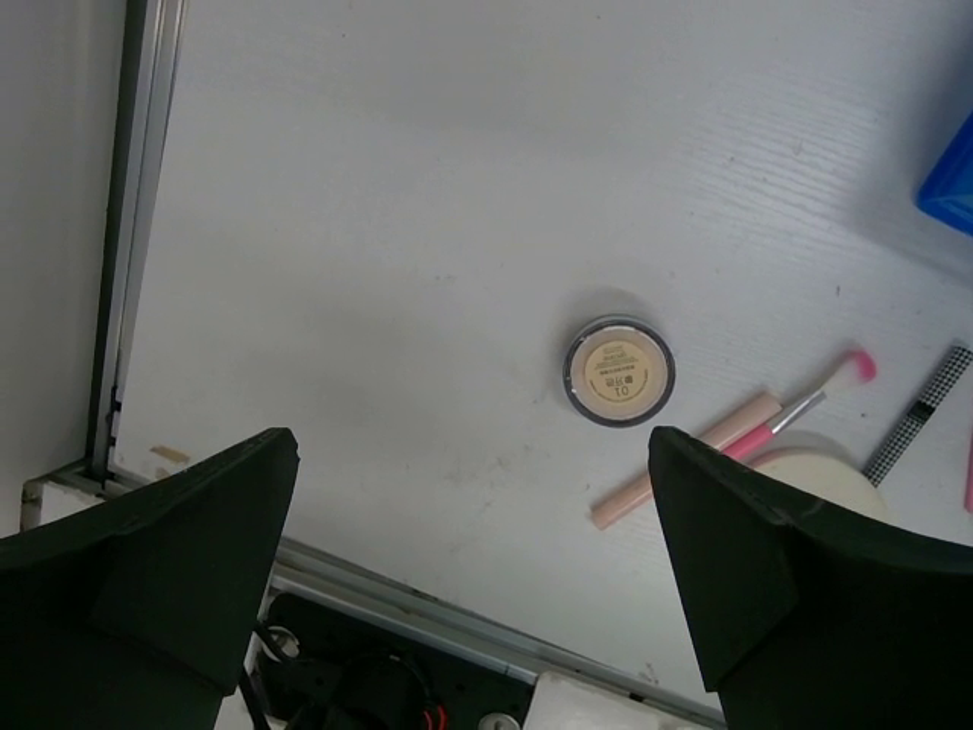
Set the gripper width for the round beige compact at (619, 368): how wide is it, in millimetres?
61 millimetres
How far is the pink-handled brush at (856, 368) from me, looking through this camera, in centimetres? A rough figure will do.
33 centimetres
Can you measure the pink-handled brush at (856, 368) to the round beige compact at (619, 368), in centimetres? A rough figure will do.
13 centimetres
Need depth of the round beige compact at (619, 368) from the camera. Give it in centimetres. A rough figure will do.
33 centimetres
